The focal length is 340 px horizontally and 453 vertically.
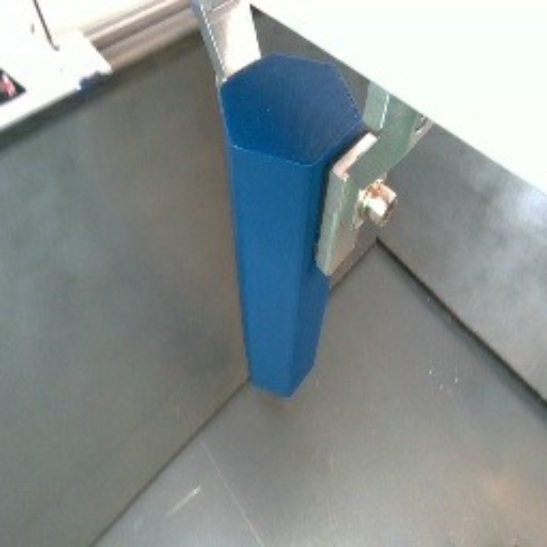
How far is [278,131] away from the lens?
0.12m

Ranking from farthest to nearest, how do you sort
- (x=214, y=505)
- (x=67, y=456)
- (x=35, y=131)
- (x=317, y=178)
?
(x=214, y=505) > (x=67, y=456) > (x=35, y=131) > (x=317, y=178)

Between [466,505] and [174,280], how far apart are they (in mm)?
276

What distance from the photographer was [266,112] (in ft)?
0.41

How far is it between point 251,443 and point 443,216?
258mm

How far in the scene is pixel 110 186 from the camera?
23.9 centimetres

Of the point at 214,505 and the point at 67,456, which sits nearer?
the point at 67,456

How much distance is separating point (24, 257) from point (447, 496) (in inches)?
13.66

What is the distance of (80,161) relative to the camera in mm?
229

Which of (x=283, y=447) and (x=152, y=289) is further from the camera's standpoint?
(x=283, y=447)

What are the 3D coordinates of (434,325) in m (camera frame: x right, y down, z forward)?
(0.174, 0.039, 0.345)

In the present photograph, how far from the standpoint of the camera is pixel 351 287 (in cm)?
36.4

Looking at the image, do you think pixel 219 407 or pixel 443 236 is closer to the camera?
pixel 219 407

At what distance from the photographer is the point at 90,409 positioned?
0.24 metres

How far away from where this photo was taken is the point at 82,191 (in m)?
0.23

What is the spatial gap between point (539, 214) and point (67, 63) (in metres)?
0.63

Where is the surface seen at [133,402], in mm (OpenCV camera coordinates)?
(-104, 74, 259)

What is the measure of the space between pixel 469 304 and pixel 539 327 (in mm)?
57

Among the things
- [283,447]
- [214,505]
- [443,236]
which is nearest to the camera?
[214,505]

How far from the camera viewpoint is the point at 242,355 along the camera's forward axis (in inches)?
11.96

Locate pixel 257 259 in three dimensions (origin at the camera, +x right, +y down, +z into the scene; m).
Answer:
(-0.004, -0.005, 0.150)

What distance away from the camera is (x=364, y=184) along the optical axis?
0.384ft

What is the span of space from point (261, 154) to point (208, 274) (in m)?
0.17
